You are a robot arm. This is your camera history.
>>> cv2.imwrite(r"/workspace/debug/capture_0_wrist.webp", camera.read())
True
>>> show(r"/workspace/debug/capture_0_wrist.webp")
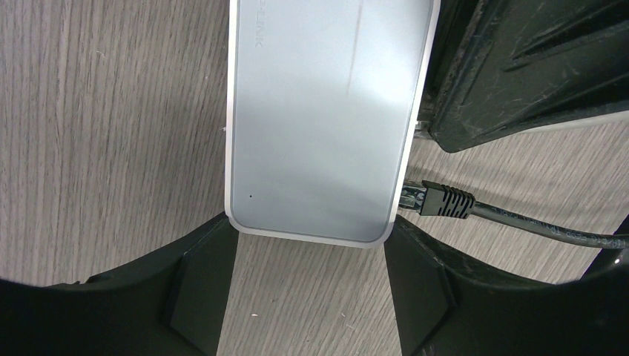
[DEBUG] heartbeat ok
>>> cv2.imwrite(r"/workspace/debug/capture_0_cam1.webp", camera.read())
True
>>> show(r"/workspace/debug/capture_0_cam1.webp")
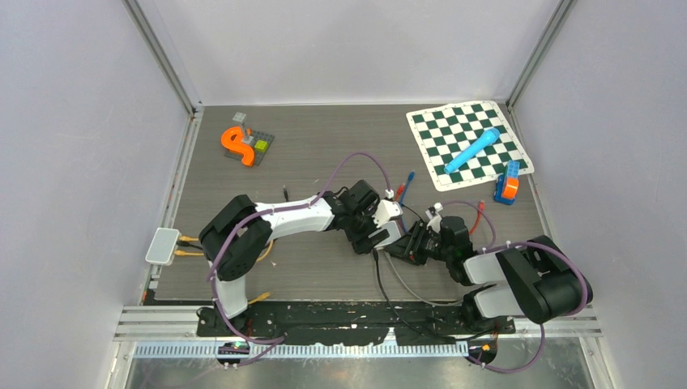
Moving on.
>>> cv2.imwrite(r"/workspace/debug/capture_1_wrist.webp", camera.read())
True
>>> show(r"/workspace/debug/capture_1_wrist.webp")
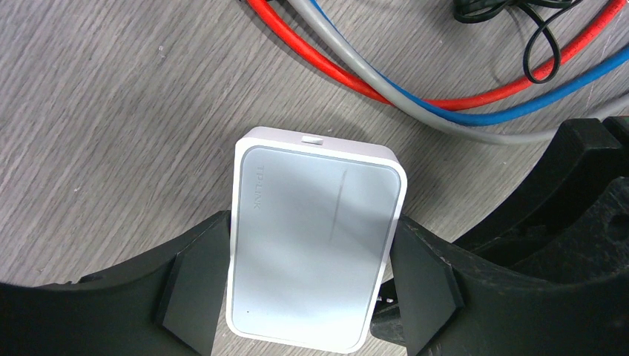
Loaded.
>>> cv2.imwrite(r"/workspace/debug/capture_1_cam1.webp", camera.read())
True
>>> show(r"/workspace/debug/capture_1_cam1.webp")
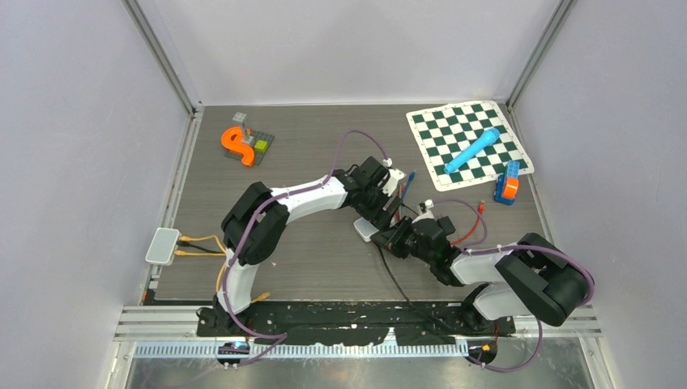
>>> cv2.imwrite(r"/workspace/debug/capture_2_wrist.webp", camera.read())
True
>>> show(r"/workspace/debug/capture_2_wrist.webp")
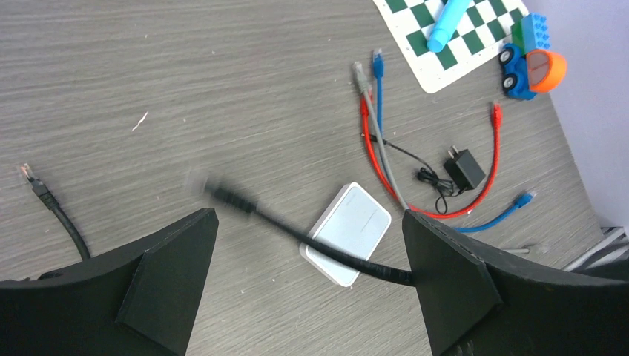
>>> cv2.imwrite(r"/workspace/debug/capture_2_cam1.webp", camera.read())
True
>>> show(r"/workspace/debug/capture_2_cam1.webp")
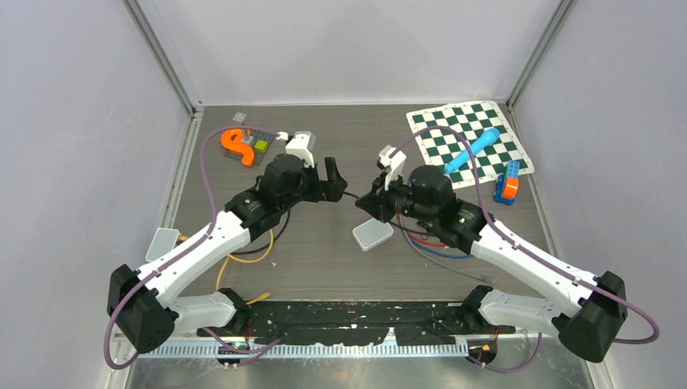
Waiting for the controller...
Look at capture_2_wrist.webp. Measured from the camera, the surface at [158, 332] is 95 millimetres away.
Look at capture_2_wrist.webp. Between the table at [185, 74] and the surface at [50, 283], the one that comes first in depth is the surface at [50, 283].
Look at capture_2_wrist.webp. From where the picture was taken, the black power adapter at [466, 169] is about 446 millimetres away.
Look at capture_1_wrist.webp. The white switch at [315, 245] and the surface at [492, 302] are 85 millimetres apart.
